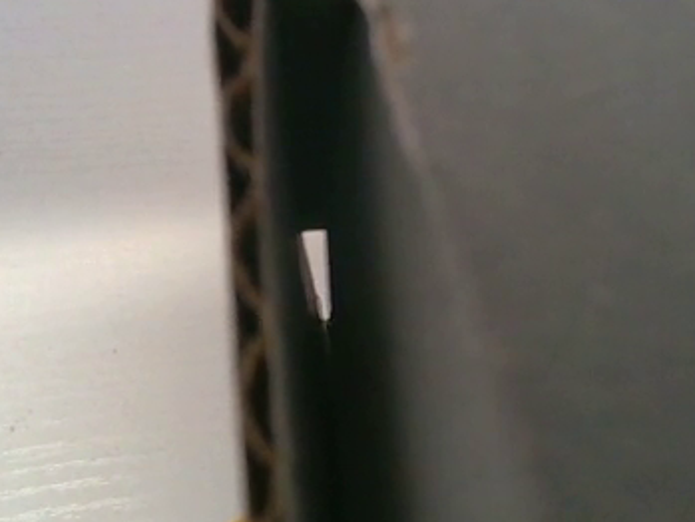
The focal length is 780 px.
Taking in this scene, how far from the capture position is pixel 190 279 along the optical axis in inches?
7.50

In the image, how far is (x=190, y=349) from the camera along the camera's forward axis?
0.190 metres

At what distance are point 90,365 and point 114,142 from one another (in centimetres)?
5.3

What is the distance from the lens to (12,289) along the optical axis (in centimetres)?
17.8

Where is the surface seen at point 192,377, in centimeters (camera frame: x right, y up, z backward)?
(-3.7, -2.8, -18.9)

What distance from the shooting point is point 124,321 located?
185 mm

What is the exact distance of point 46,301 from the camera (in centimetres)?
18.0

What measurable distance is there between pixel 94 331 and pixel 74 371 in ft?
0.033

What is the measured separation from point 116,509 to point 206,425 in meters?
0.027

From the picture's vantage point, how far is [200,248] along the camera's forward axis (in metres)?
0.191

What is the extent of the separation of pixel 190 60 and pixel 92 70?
0.023 m

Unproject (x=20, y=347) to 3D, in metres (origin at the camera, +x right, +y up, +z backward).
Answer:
(-0.074, -0.020, -0.178)

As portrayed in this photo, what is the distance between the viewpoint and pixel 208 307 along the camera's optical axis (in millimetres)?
191

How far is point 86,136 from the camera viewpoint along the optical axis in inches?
7.25

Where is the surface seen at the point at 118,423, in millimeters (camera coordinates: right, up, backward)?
(-54, -38, -184)

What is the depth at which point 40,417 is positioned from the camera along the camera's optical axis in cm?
17.8
